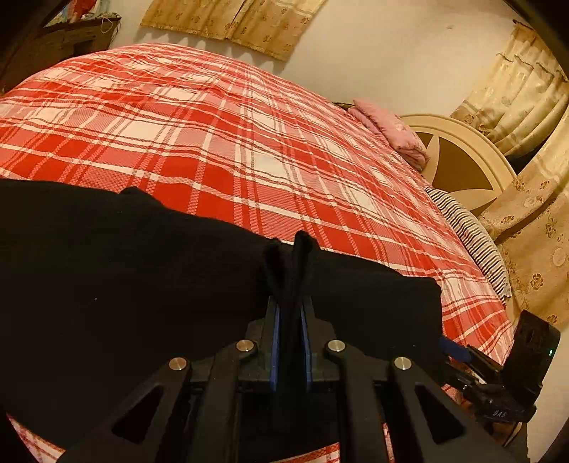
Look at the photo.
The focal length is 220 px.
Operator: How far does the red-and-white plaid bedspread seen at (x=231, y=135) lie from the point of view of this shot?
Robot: Around 0.254 m
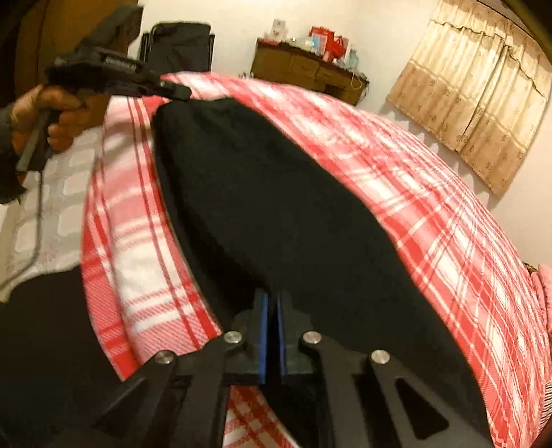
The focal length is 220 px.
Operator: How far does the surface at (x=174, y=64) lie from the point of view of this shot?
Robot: Around 1.253 m
